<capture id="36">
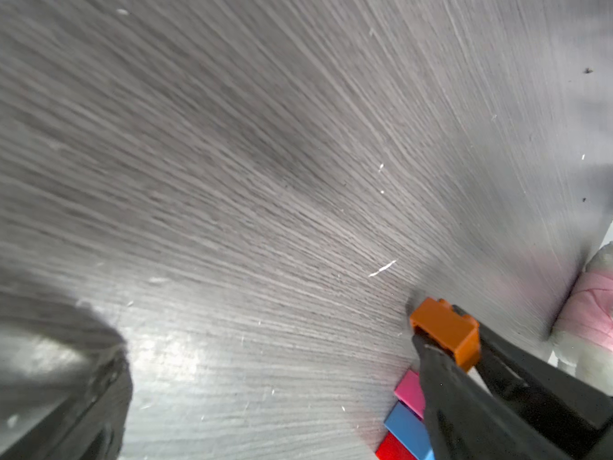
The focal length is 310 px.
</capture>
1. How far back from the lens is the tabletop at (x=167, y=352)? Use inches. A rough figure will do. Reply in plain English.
The camera is separated from the tabletop at (x=167, y=352) by 4 inches.
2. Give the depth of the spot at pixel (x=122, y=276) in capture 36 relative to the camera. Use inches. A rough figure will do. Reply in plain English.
The photo places the spot at pixel (x=122, y=276) in capture 36 at a depth of 3 inches.
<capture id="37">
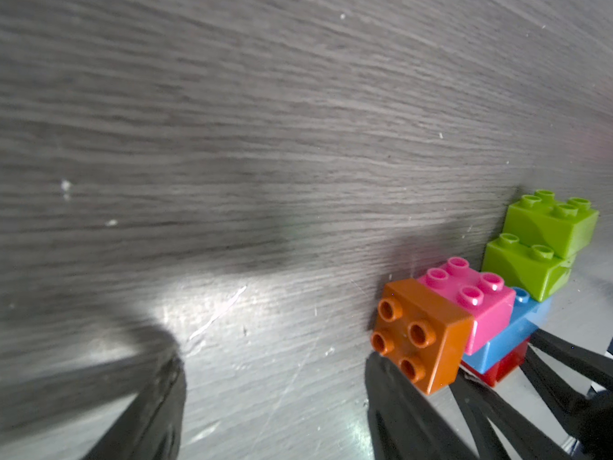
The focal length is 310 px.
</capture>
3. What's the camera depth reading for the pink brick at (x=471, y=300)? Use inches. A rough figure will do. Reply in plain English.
The camera is separated from the pink brick at (x=471, y=300) by 5 inches.
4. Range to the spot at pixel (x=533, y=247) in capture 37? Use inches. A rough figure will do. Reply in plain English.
In camera coordinates, the spot at pixel (x=533, y=247) in capture 37 has a depth of 7 inches.
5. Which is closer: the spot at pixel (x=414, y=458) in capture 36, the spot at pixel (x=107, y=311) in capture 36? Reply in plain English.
Of the spot at pixel (x=107, y=311) in capture 36 and the spot at pixel (x=414, y=458) in capture 36, the one nearer the lens is the spot at pixel (x=107, y=311) in capture 36.
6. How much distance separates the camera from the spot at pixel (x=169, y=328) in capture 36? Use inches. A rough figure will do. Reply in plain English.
As far as I can tell, the spot at pixel (x=169, y=328) in capture 36 is 4 inches from the camera.
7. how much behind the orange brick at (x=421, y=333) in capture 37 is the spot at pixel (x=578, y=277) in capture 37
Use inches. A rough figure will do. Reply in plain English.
The spot at pixel (x=578, y=277) in capture 37 sits deeper in the scene than the orange brick at (x=421, y=333) in capture 37, by 8 inches.
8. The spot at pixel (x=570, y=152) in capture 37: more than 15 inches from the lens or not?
No
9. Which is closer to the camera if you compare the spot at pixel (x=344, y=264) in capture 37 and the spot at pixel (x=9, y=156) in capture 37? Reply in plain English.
When the spot at pixel (x=344, y=264) in capture 37 and the spot at pixel (x=9, y=156) in capture 37 are compared by distance to the camera, the closer is the spot at pixel (x=9, y=156) in capture 37.
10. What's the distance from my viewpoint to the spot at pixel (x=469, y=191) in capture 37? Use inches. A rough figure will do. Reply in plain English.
The scene depth at the spot at pixel (x=469, y=191) in capture 37 is 6 inches.
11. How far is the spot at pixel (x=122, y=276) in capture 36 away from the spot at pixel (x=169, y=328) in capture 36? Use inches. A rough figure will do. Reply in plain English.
In the real scene, the spot at pixel (x=122, y=276) in capture 36 and the spot at pixel (x=169, y=328) in capture 36 are separated by 1 inch, point to point.
